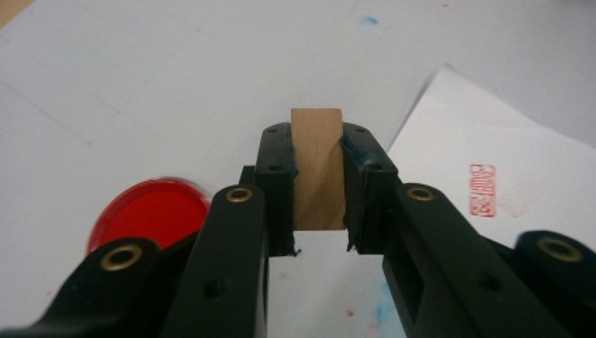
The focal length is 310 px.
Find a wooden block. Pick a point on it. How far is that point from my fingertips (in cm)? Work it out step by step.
Where the fingertips would meet: pixel (311, 155), depth ≈ 10.8 cm
Wooden block: pixel (316, 124), depth ≈ 9.6 cm
Ahead = object depth - fingertip depth = 9.6 - 10.8 = -1.2 cm
Right of the fingertips ≈ 0.1 cm
Down from the fingertips ≈ -0.9 cm
Straight-line distance = √(ahead² + right² + down²) = √((-1.2)² + 0.1² + (-0.9)²) = 1.5 cm
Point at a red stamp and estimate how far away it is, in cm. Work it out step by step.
Pixel: (482, 172)
Edge pixels: (482, 165), (482, 216)
Size in the image = 216 - 165 = 51 px
Real size ≈ 3.2 cm
Distance = focal length · real size / size in the image = 310 · 3.2 / 51 = 19.5 cm
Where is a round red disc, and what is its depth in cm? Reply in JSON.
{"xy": [158, 211], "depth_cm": 17.9}
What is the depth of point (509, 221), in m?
0.174
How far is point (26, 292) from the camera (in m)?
0.179
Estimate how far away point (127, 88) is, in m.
0.229
